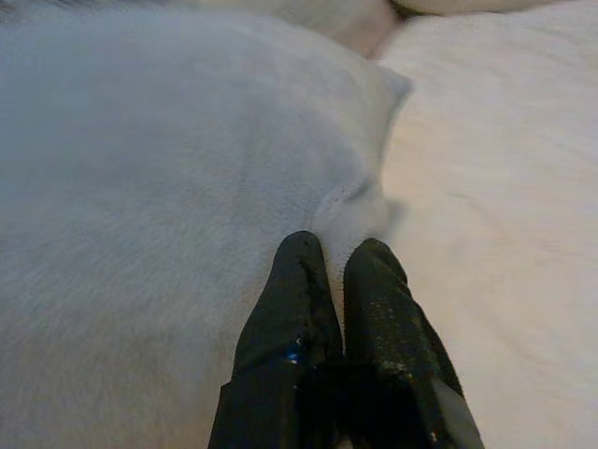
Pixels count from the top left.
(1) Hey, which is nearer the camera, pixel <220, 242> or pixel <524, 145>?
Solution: Pixel <220, 242>
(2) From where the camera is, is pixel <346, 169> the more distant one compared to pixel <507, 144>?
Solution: No
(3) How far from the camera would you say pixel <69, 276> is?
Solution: About 9.0 centimeters
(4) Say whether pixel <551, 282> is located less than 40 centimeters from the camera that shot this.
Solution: Yes
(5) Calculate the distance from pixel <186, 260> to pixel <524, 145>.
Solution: About 47.3 centimeters
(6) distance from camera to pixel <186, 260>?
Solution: About 9.9 centimeters
